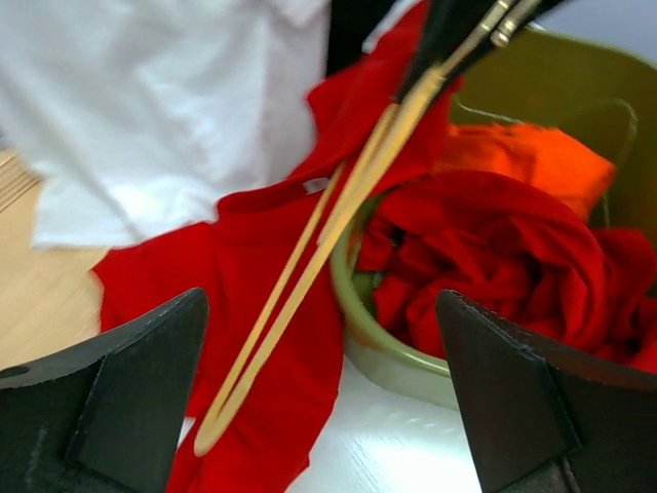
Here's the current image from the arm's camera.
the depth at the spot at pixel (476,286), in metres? Its depth is about 0.324 m.
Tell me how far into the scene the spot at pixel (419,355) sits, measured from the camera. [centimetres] It's about 23.1 cm away.
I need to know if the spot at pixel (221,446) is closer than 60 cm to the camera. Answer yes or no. yes
